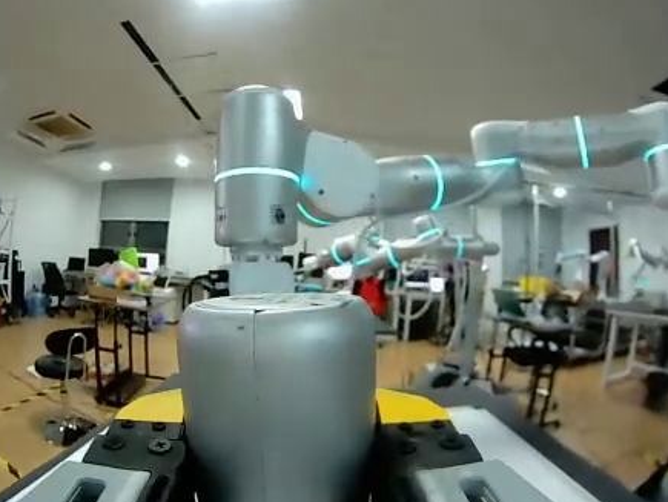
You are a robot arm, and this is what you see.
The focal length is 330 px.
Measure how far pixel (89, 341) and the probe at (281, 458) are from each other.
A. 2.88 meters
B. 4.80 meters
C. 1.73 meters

C

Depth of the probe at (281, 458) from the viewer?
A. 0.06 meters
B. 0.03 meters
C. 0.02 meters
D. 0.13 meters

A

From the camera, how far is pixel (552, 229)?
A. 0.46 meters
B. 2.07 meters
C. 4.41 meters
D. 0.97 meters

C

